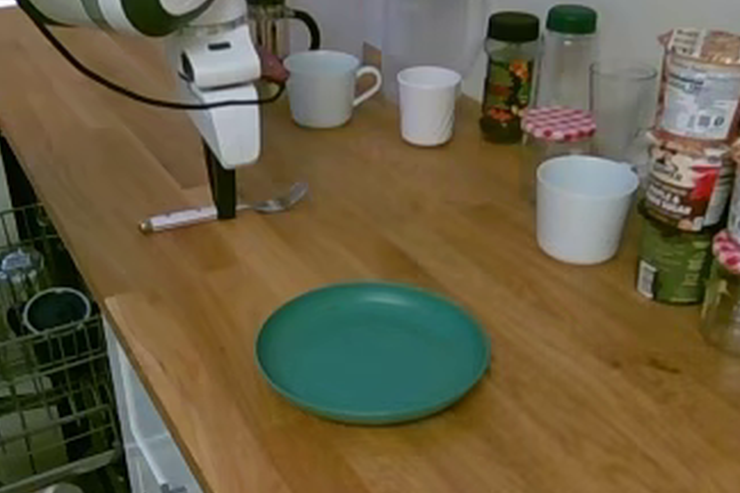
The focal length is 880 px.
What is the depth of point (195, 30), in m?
0.825
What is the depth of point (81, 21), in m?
0.775
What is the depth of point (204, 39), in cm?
83.0
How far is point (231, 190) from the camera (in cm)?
95.1
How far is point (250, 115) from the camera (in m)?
0.829
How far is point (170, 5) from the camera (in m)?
0.745
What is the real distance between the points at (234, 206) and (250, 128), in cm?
14.8
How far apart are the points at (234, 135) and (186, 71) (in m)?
0.075
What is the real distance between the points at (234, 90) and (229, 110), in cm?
2.0
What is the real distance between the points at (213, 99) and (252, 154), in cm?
6.4
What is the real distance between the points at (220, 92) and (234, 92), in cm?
1.3
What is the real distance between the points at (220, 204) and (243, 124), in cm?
14.7
